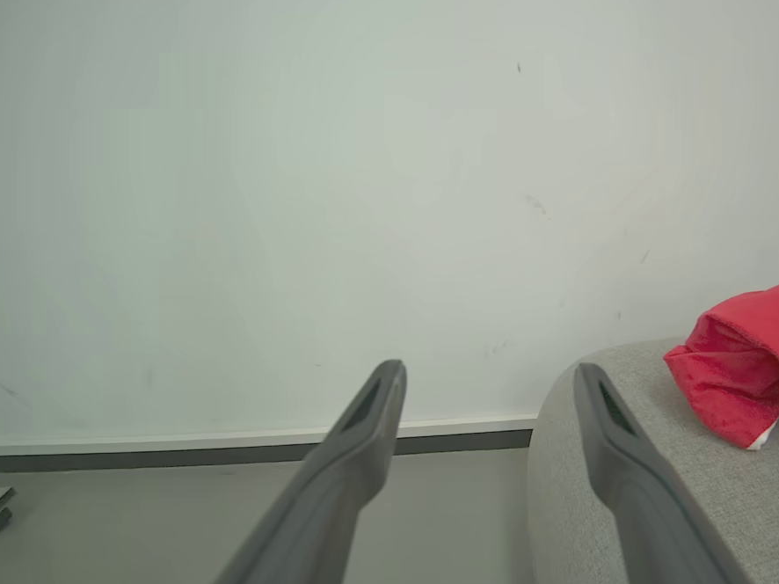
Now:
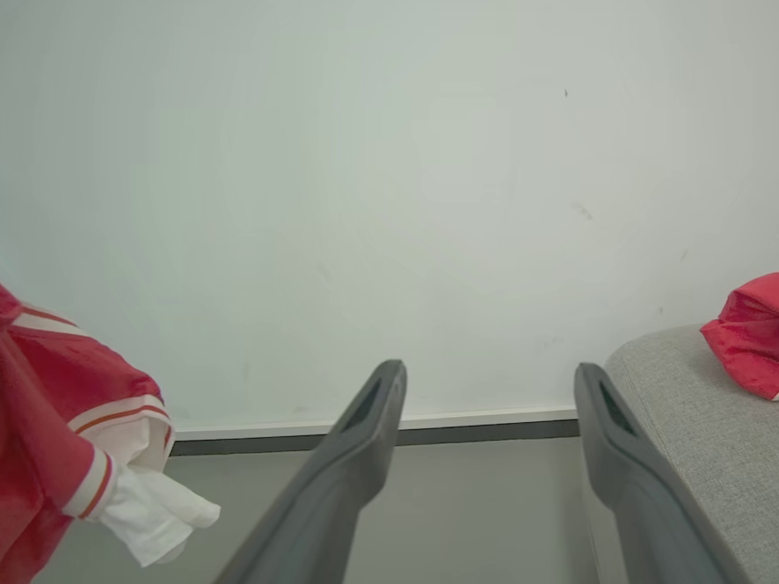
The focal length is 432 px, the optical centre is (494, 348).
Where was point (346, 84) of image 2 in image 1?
[257, 43]
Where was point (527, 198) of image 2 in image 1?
[473, 188]
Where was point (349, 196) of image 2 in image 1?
[264, 177]
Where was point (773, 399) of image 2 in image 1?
[747, 448]
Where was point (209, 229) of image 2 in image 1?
[96, 211]
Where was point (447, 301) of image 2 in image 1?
[382, 301]
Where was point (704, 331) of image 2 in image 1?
[669, 359]
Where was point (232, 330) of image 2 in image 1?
[130, 329]
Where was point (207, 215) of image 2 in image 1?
[92, 193]
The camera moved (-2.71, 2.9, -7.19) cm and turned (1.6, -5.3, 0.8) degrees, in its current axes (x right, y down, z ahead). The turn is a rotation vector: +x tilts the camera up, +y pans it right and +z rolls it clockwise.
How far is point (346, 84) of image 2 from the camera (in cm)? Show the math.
Match in image 1: (257, 43)
Lens distortion: too large to triangulate
Estimated depth ≈ 58.5 cm
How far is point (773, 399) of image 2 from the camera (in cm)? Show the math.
Match in image 1: (747, 448)
Lens distortion: small
Without the rotation = (747, 448) rotated by (-1.6, 5.3, -0.8) degrees = (808, 463)
Disparity in y = 463 - 399 = 64 px
Pixels from centre = 463 - 348 = 115 px
Depth = (focal length × move down - pixels from centre × move ahead) / disparity = (432 × 2.9 - 115 × (-7.19)) / 64 = (1252.8 - (-826.85)) / 64 = 2079.65 / 64 = 32.5 cm
